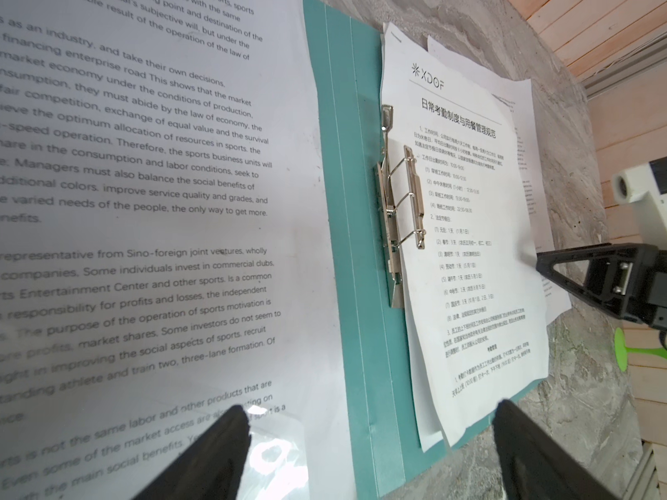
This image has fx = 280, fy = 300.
Question: To get the teal folder to the metal spine clip, which way does it have to go in the frame: down or up?
A) up
B) down
Answer: A)

Question: gripper too close to the teal folder. which way should it move sideways, left or right?
A) left
B) right
Answer: A)

Question: Which way along the left-right axis of the frame is the metal spine clip from the hand?
A) left
B) right
Answer: B)

